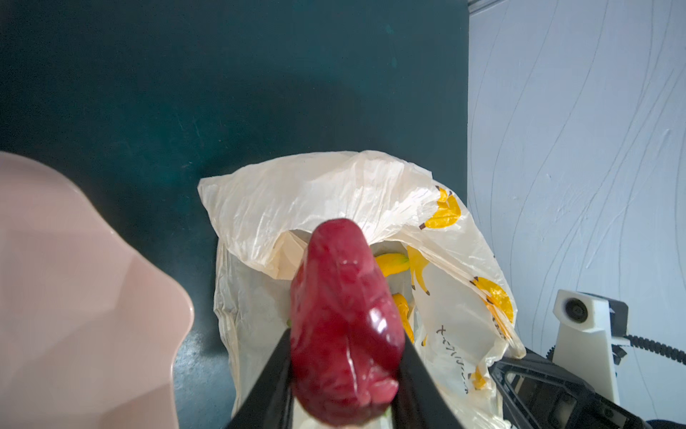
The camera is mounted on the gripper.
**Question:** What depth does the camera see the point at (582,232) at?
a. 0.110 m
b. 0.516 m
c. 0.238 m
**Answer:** b

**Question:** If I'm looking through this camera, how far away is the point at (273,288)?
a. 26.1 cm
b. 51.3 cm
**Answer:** a

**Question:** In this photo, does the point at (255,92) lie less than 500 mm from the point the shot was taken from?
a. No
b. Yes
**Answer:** b

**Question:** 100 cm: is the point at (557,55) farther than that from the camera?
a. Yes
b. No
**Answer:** b

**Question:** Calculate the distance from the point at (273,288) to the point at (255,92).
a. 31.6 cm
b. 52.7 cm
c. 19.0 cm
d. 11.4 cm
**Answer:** c

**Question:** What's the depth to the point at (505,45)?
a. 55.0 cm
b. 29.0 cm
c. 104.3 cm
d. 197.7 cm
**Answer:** a

